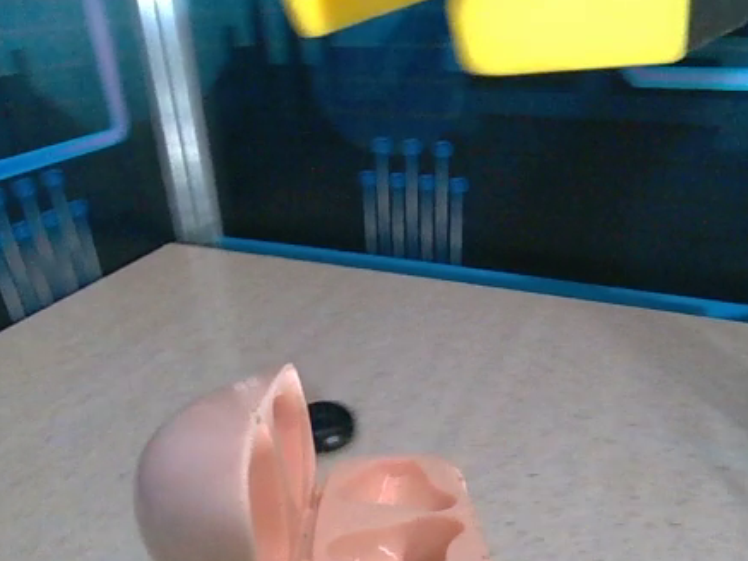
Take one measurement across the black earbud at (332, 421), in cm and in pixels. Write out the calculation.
Real span ≈ 3.9 cm
Edges: (329, 400), (337, 451)
Span in the image = √((337 - 329)² + (451 - 400)²) = 52 px
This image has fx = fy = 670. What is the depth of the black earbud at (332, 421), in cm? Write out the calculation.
Distance = focal length × real span / span in the image = 670 × 3.9 / 52 = 50.2 cm
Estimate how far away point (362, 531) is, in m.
0.075
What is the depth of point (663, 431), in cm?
48.8
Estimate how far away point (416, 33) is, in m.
0.685
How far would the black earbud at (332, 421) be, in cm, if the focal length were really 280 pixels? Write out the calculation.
Distance = focal length × real span / span in the image = 280 × 3.9 / 52 = 21.0 cm
